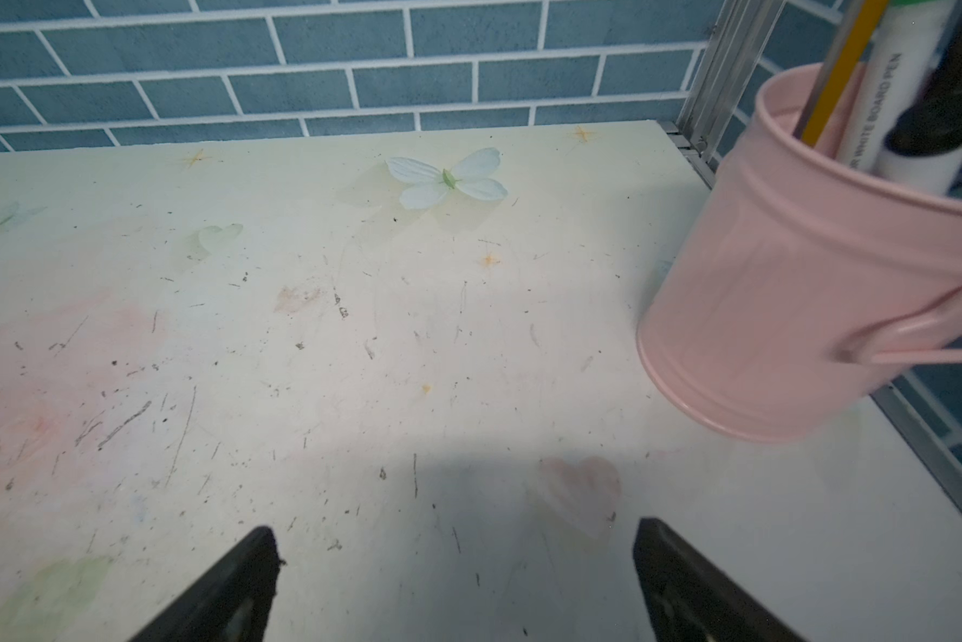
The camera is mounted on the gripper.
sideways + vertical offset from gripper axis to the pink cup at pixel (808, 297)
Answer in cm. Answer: right by 11.7, up by 4.3
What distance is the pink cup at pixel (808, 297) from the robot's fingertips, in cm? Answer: 13.4
